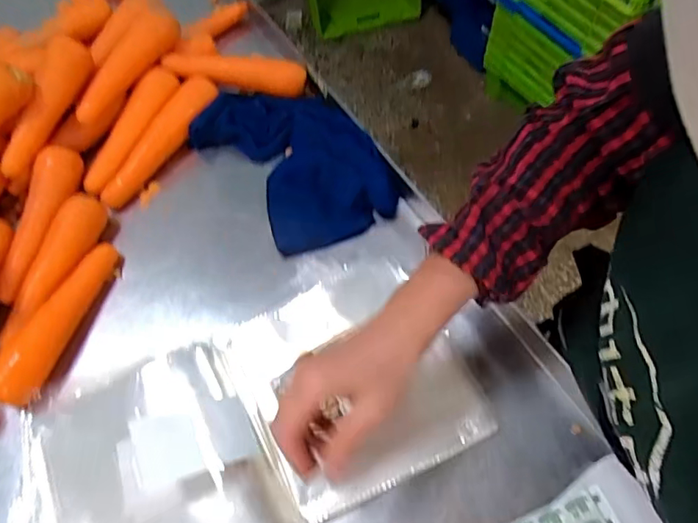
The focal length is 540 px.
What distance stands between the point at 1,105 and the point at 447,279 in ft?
1.826

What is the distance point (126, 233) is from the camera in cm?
65.1

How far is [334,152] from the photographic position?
2.012ft

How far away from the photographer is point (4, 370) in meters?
0.531

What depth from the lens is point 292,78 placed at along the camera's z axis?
2.418 ft

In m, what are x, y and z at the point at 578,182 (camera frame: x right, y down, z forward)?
(0.163, -0.056, 0.379)

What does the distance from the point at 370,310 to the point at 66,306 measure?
0.322 metres

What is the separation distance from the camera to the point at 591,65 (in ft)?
1.248

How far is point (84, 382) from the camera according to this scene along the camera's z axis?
1.760ft

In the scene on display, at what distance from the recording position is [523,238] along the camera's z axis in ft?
1.268

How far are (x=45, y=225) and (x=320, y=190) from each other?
320mm

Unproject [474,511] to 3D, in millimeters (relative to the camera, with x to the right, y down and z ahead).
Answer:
(115, 229, 491)

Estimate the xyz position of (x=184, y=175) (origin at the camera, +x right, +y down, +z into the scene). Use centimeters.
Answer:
(-21.3, -11.1, 69.5)

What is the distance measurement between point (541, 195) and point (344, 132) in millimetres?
307

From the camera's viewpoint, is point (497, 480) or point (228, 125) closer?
point (497, 480)

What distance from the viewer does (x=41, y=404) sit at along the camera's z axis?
0.542 metres

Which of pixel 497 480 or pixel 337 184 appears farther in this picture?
pixel 337 184

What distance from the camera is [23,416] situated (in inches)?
21.27

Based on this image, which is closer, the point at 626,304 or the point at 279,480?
the point at 626,304

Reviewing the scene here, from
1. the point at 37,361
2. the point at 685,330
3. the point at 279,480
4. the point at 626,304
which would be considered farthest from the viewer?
the point at 37,361

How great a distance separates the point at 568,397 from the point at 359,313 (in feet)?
0.707

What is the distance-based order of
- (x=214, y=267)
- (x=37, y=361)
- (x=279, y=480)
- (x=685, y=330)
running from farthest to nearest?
(x=214, y=267), (x=37, y=361), (x=279, y=480), (x=685, y=330)

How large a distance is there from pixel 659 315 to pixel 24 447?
565 mm
